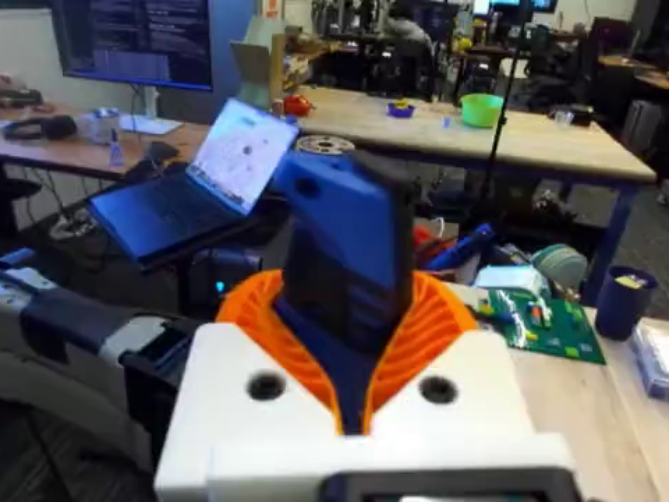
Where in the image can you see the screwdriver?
[344, 272]

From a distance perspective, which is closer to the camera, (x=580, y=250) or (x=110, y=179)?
(x=110, y=179)

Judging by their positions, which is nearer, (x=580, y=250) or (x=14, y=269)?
(x=14, y=269)

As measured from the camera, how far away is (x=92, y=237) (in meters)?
2.681

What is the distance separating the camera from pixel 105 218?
1046 millimetres

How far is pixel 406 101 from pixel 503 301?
82.95 inches

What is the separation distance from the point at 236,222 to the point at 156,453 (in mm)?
687

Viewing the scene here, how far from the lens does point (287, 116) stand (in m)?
2.347

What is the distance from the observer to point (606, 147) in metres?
2.381

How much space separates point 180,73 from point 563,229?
169.9 cm

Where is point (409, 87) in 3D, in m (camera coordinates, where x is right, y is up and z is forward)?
(0.467, 1.030, 3.183)

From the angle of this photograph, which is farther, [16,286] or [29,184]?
[29,184]

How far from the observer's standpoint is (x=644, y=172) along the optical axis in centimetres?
206.5

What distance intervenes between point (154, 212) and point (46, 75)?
190.5cm

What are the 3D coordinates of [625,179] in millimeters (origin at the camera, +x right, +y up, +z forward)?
(1186, 294, 2071)

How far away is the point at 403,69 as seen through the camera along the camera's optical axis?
307.9cm

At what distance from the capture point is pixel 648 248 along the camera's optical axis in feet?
10.454

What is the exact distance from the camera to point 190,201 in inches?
43.96
